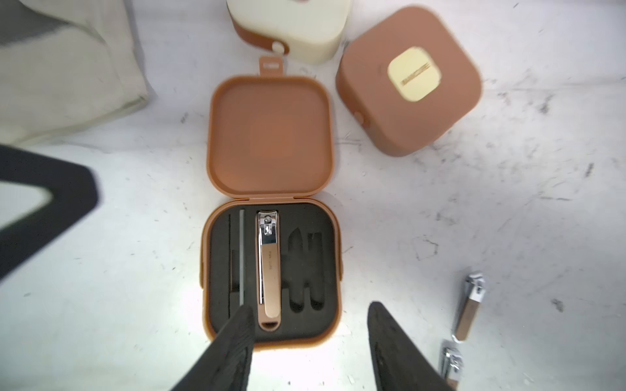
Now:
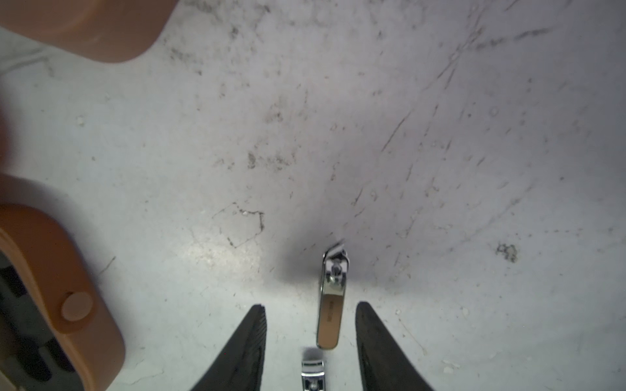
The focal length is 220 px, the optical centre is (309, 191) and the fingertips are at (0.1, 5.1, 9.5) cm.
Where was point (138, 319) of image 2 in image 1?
[350, 290]
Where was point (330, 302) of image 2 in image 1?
[471, 305]
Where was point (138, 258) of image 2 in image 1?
[365, 251]
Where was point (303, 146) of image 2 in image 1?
[463, 217]
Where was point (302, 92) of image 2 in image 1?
[467, 193]
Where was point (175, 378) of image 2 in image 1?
[357, 341]
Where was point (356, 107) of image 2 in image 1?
[489, 206]
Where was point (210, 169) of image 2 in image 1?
[417, 214]
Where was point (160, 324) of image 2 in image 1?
[362, 297]
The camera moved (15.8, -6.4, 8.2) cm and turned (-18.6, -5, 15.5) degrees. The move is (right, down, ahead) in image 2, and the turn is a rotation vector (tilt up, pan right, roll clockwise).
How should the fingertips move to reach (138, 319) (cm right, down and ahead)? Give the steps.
Match in image 1: (350, 290)
Lens distortion: small
Without the rotation = (350, 290) rotated by (18.6, 5, -15.5) degrees = (381, 199)
Disparity in x = 381 - 138 = 243 px
Pixels from centre = 381 - 309 = 72 px
Depth = (focal length * move right - pixels from centre * move ahead) / disparity = (220 * 15.8 - 72 * 8.2) / 243 = (3476 - 590.4) / 243 = 2885.6 / 243 = 11.9 cm
Right of the camera ≈ -9.3 cm
Down from the camera ≈ 6.5 cm
From the fingertips = (right, down, depth) - fingertips = (-9.3, 6.5, 11.9) - (0.1, 5.1, 9.5) = (-9.4, 1.4, 2.4) cm
Is that point where the fingertips would close? no
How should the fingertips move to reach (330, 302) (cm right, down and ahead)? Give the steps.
Match in image 1: (471, 305)
Lens distortion: small
Without the rotation = (471, 305) rotated by (18.6, 5, -15.5) degrees = (504, 183)
Disparity in x = 504 - 330 = 174 px
Pixels from centre = 504 - 309 = 195 px
Depth = (focal length * move right - pixels from centre * move ahead) / disparity = (220 * 15.8 - 195 * 8.2) / 174 = (3476 - 1599) / 174 = 1877 / 174 = 10.8 cm
Right of the camera ≈ 1.1 cm
Down from the camera ≈ 5.1 cm
From the fingertips = (right, down, depth) - fingertips = (1.1, 5.1, 10.8) - (0.1, 5.1, 9.5) = (1.0, 0.0, 1.3) cm
Is that point where the fingertips would close? maybe
